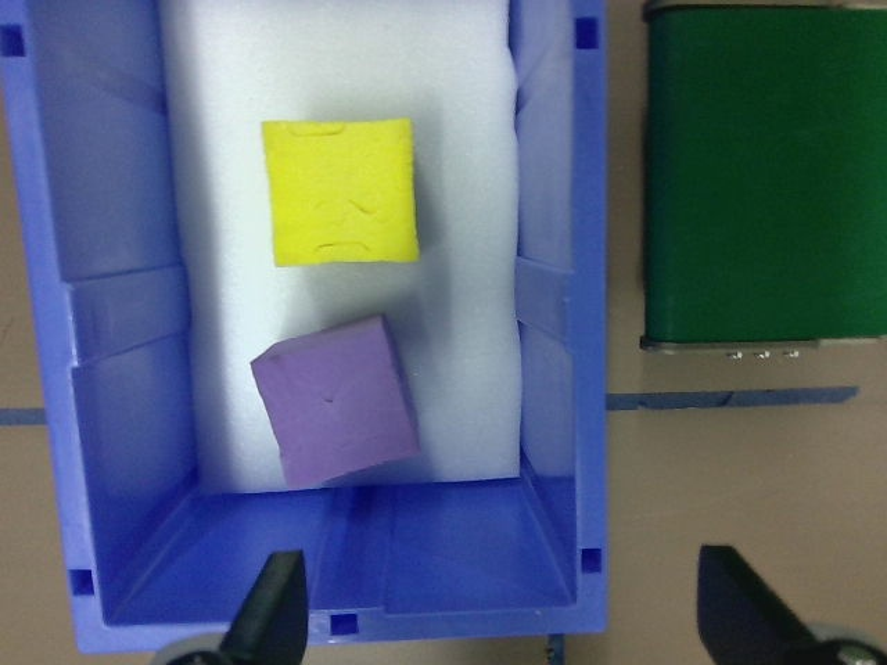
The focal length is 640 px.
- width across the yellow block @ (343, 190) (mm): 57
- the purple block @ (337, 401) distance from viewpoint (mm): 272
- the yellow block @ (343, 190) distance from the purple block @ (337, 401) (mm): 88
